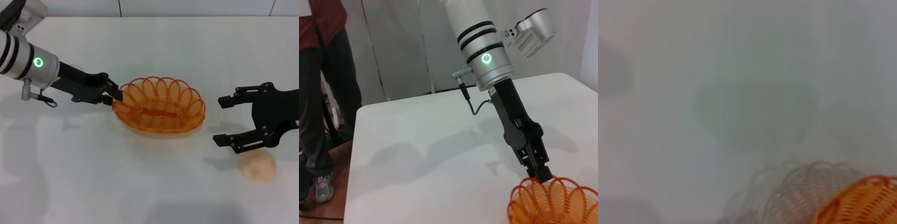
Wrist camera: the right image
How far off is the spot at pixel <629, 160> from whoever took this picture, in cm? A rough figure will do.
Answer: 18 centimeters
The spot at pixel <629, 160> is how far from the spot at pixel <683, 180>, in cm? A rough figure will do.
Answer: 3 centimeters
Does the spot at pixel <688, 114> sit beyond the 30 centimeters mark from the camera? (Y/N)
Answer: N
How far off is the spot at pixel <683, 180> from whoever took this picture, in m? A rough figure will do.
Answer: 0.20 meters
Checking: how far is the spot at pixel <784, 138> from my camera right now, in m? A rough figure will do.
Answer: 0.26 meters
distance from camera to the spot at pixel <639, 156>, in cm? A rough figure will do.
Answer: 18 centimeters
